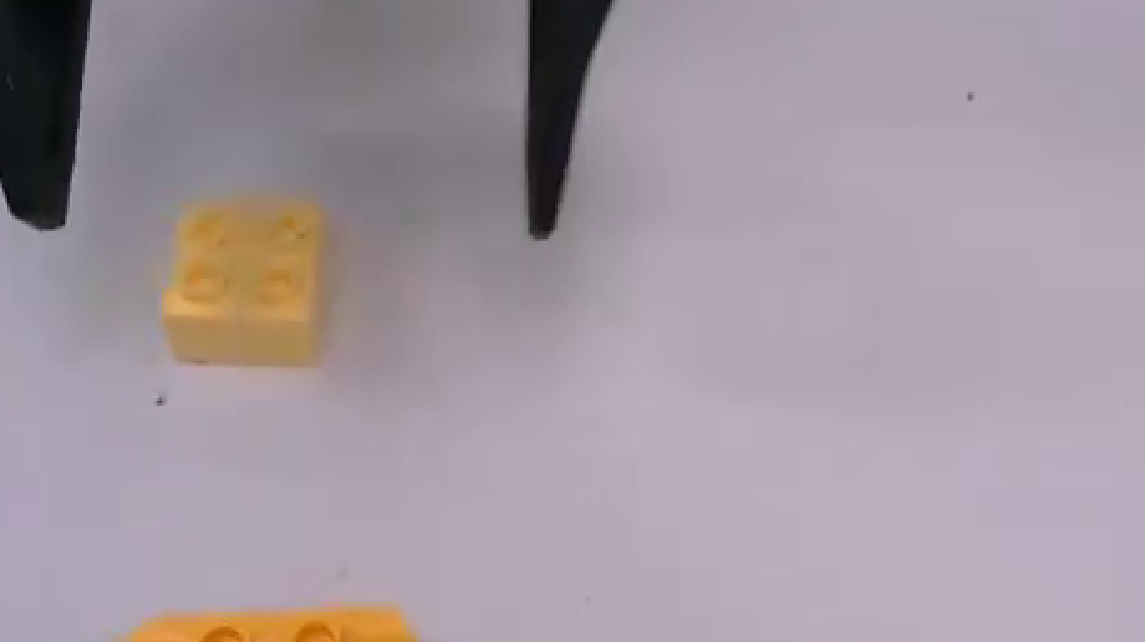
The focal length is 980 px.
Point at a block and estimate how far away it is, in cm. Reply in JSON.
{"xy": [245, 304], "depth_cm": 21.8}
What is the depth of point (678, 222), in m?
0.288
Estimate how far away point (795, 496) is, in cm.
24.4
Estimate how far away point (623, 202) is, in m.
0.288
